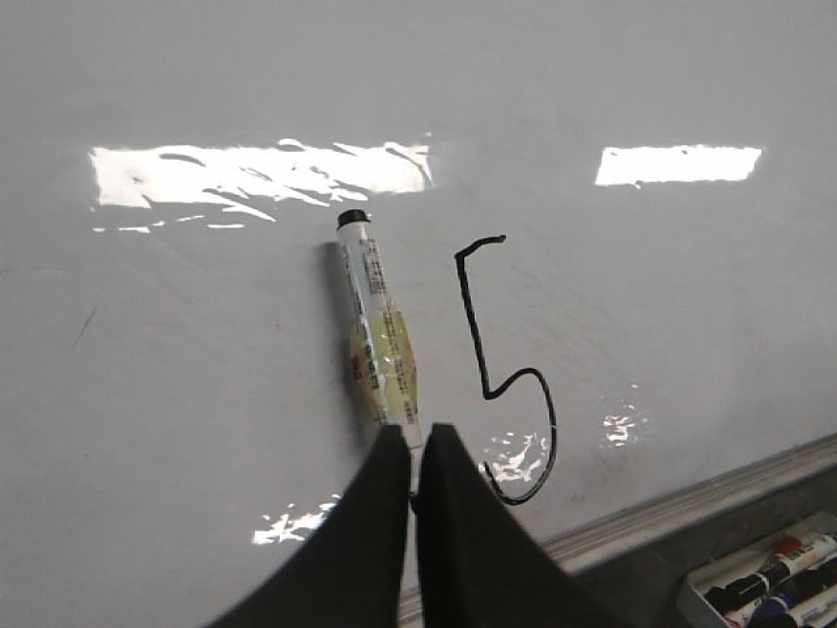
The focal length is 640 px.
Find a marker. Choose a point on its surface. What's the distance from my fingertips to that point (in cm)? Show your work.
Where the fingertips would meet: pixel (417, 471), depth ~ 11.6 cm
Marker: pixel (379, 343), depth ~ 26.1 cm
Ahead = object depth - fingertip depth = 26.1 - 11.6 = 14.5 cm
Right of the fingertips ~ -1.6 cm
Down from the fingertips ~ -1.1 cm
Distance = sqrt(ahead**2 + right**2 + down**2) = sqrt(14.5**2 + (-1.6)**2 + (-1.1)**2) = 14.6 cm
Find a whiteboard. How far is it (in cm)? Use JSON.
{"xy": [181, 441], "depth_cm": 23.7}
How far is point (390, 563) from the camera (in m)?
0.072
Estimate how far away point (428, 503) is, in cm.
9.4
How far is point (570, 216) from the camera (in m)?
0.359
